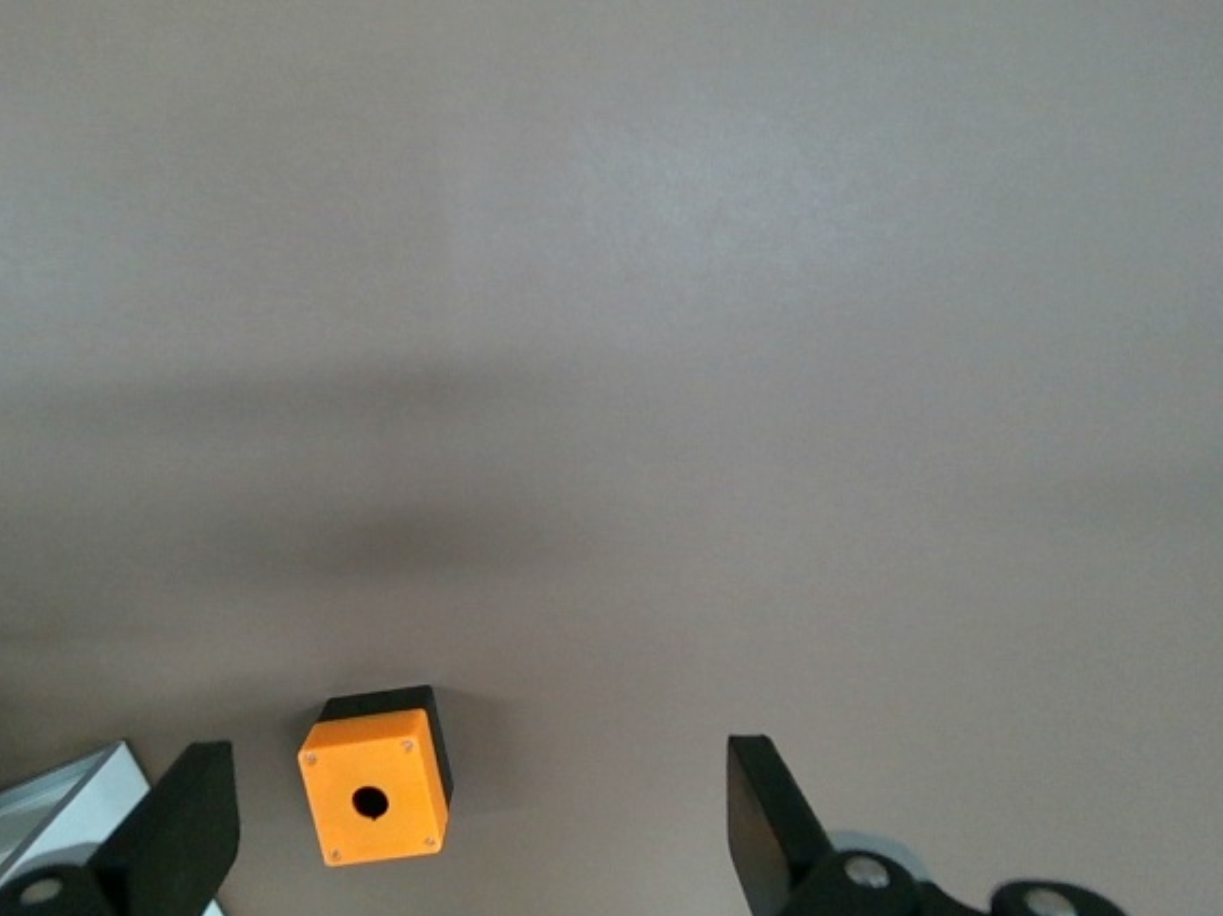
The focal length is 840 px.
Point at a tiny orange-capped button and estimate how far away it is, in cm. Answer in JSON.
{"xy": [374, 765], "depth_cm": 48.9}
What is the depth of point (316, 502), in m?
0.524
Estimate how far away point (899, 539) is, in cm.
51.5
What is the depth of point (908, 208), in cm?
47.7
